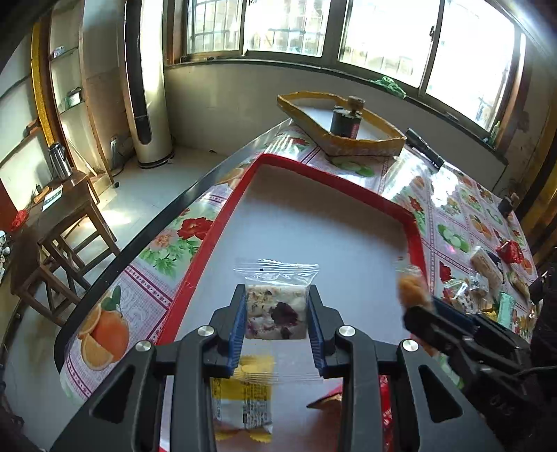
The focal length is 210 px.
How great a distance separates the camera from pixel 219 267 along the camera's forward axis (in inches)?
6.61

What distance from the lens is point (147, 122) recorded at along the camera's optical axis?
131.5 centimetres

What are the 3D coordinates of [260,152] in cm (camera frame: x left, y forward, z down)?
(2.5, 32.4, -13.1)

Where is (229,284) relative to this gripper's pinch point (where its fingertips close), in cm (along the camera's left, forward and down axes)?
(3.7, 3.3, 0.4)

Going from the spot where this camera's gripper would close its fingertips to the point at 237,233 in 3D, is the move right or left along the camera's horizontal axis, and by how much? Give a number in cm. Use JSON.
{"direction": "left", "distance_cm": 3.4}

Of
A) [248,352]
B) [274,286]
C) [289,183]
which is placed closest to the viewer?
[274,286]

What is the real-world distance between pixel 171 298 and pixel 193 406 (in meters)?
0.131

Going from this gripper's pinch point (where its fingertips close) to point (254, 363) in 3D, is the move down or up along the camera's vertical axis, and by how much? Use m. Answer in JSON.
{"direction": "down", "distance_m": 0.057}

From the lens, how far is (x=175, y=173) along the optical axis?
1592mm

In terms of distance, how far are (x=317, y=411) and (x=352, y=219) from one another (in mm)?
190

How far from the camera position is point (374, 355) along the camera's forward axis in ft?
0.202

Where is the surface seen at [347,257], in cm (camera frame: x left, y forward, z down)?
(-7.0, 20.1, 2.1)

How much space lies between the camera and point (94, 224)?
2.521 ft

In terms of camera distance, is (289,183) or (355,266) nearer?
(355,266)

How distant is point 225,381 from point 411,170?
0.485m

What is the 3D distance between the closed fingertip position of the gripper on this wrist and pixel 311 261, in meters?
0.070

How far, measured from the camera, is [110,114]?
46.76 inches

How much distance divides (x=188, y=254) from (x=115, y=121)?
198.5cm

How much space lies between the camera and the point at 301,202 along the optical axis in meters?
0.221

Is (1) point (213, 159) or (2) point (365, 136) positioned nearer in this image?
(2) point (365, 136)

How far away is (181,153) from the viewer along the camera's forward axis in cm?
178.7

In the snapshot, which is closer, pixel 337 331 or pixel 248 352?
pixel 337 331

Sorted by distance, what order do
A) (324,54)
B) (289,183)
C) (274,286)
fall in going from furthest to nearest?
(324,54) > (289,183) > (274,286)

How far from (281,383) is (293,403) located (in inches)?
0.71

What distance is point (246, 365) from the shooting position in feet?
0.425

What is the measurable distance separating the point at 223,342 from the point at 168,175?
1809 mm

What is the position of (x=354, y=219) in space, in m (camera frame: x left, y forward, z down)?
(-0.086, 0.225, -0.017)
